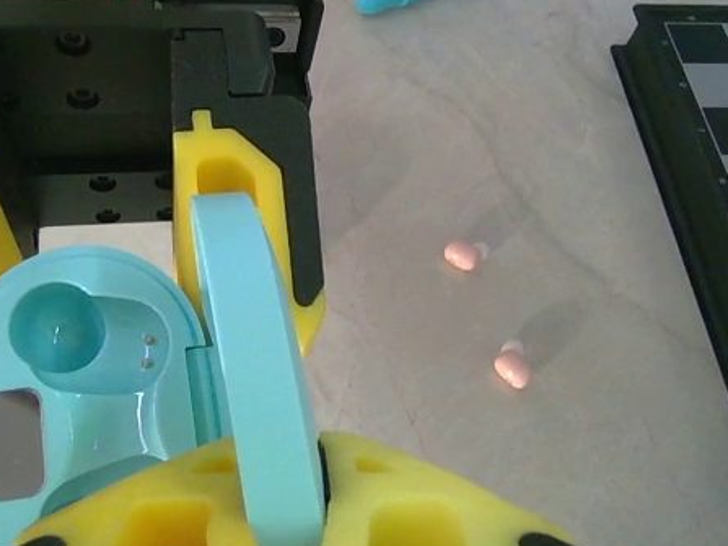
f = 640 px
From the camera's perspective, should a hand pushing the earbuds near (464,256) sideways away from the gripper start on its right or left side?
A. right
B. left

B

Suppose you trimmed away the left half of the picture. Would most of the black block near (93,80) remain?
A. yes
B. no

B

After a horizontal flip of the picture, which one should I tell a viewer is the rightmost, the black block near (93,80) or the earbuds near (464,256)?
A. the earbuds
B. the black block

B

